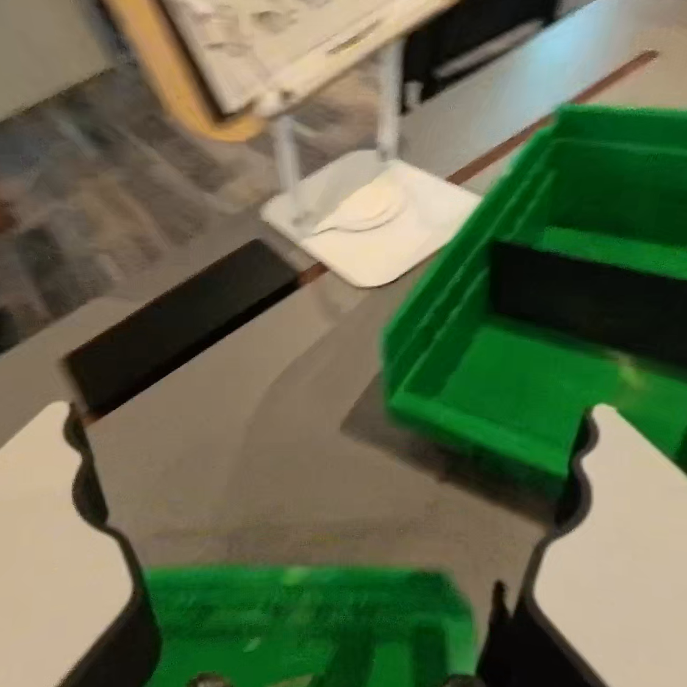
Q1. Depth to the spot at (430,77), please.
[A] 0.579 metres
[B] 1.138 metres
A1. [B] 1.138 metres

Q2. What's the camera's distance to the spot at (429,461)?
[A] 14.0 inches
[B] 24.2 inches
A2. [A] 14.0 inches

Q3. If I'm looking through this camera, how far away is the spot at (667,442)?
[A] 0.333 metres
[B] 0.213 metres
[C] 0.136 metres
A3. [A] 0.333 metres

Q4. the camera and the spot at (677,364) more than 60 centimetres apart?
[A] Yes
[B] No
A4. [B] No

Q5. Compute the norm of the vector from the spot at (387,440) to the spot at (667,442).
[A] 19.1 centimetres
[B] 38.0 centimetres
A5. [A] 19.1 centimetres

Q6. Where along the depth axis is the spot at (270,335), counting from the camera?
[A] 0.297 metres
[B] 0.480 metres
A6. [B] 0.480 metres

